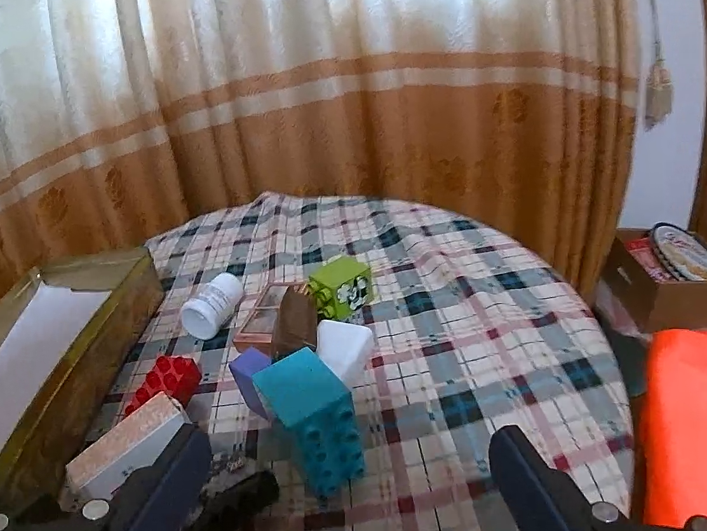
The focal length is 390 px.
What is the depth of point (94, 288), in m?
0.38
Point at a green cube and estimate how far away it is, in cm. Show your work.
Pixel: (342, 286)
Edges: (331, 261), (353, 311)
Apparent span = sqrt((353 - 331)^2 + (311 - 261)^2) = 55 px
Actual span ≈ 4.4 cm
Distance from the camera = focal length * actual span / apparent span = 390 * 4.4 / 55 = 31.2 cm
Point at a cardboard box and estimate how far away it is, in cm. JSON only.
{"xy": [659, 306], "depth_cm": 66.3}
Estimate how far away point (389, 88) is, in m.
0.56
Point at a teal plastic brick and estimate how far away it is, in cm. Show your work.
Pixel: (310, 404)
Edges: (286, 437), (353, 402)
Apparent span = sqrt((353 - 286)^2 + (437 - 402)^2) = 76 px
Actual span ≈ 3.1 cm
Distance from the camera = focal length * actual span / apparent span = 390 * 3.1 / 76 = 15.9 cm
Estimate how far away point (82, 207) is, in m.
0.68
